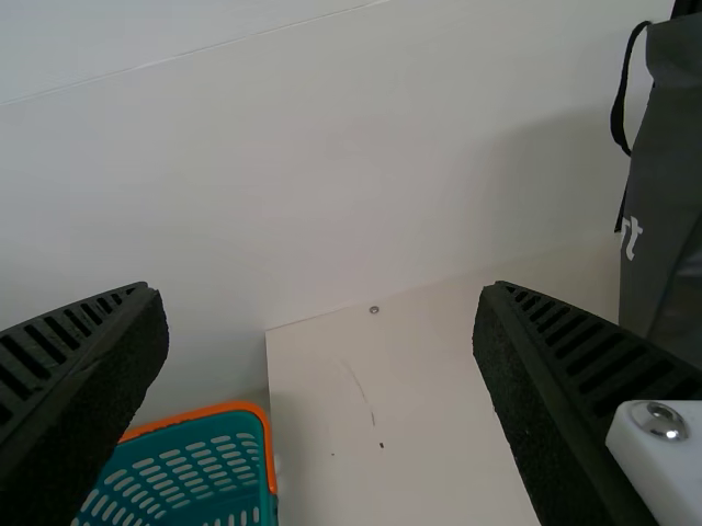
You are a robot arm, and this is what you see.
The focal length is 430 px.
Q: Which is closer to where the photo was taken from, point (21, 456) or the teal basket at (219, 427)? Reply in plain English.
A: Looking at point (21, 456) and the teal basket at (219, 427), the camera sits closer to point (21, 456).
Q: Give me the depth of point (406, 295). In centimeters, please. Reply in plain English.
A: The depth of point (406, 295) is 64.8cm.
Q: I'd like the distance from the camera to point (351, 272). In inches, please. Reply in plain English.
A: Point (351, 272) sits 24.1in from the camera.
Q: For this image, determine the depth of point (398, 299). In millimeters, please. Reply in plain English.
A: The camera is separated from point (398, 299) by 644mm.
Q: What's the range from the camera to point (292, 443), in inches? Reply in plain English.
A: Relative to the camera, point (292, 443) sits at a depth of 20.0in.
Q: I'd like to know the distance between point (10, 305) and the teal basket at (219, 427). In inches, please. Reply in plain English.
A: The vector from point (10, 305) to the teal basket at (219, 427) has a length of 12.2in.
